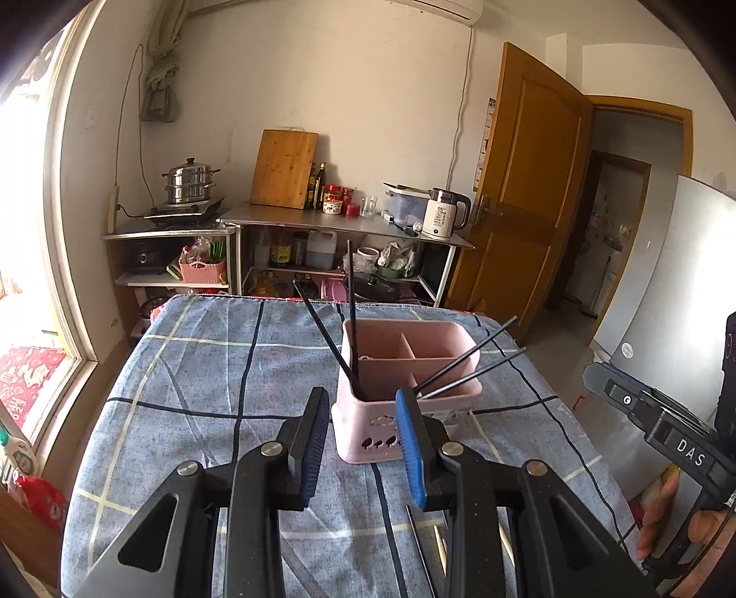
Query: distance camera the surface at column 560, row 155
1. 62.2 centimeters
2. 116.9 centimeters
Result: 2
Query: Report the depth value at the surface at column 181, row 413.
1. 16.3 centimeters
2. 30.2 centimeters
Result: 2
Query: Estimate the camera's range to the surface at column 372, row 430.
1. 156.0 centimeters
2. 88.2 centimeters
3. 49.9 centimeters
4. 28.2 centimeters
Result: 4
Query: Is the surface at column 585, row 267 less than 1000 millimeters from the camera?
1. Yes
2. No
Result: 2
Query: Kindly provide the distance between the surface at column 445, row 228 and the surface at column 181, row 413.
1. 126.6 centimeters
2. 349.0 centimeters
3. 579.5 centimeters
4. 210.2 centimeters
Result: 1
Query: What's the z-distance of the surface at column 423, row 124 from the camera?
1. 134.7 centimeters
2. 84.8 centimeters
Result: 1
